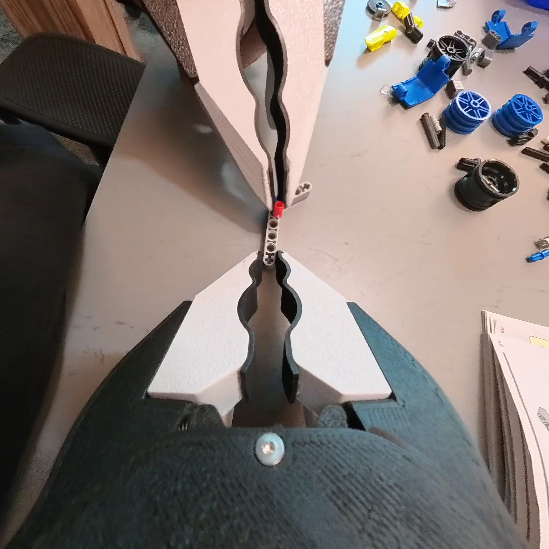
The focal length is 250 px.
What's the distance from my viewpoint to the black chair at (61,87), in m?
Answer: 0.212 metres
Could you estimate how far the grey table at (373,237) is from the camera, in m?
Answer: 0.172 metres
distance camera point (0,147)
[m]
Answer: 0.129 metres
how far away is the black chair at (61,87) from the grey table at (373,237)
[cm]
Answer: 29.1 centimetres
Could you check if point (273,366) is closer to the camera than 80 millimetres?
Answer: No
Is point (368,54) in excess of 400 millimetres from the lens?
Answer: No
